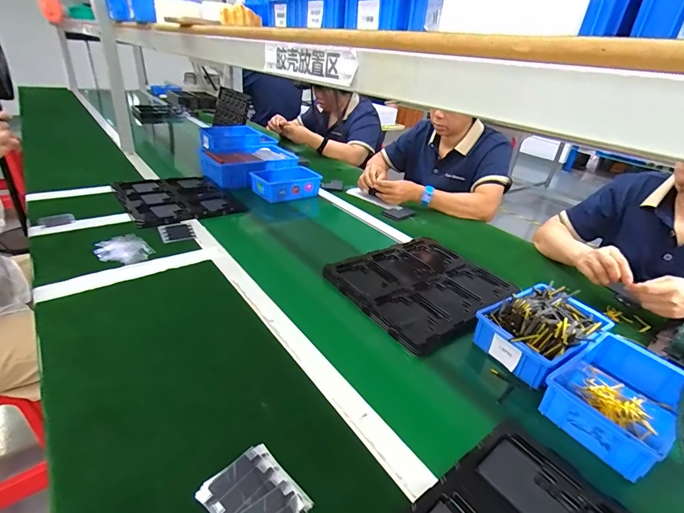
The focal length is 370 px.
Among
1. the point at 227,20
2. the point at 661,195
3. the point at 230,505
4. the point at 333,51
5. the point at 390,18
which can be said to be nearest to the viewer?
the point at 230,505

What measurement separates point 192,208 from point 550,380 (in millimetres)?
891

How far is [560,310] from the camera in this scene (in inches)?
24.61

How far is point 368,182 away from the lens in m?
1.226

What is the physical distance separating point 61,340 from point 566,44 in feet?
2.280

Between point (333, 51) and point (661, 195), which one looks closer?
point (333, 51)

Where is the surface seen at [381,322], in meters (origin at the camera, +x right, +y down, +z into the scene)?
(0.071, 0.119, 0.657)

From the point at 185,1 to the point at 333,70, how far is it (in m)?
0.740

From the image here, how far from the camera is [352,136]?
5.586 ft

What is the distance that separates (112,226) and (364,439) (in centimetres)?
78.6

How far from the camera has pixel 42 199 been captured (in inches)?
38.24

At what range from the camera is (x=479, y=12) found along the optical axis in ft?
1.054

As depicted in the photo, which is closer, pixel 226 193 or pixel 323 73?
pixel 323 73

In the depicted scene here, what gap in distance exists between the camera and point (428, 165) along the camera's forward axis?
1.382 m

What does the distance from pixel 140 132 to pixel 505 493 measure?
8.493ft

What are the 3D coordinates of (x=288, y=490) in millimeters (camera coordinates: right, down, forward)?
(-57, 250, 391)

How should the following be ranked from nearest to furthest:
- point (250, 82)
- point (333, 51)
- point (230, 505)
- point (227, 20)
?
point (230, 505), point (333, 51), point (227, 20), point (250, 82)

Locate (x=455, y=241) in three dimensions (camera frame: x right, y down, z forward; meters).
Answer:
(0.319, -0.042, 1.028)

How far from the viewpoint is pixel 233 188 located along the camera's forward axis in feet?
3.904

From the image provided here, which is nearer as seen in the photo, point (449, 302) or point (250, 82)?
point (449, 302)

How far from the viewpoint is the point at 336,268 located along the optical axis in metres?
0.781

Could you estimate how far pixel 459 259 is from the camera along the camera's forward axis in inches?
34.88

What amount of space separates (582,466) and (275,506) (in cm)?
39.9
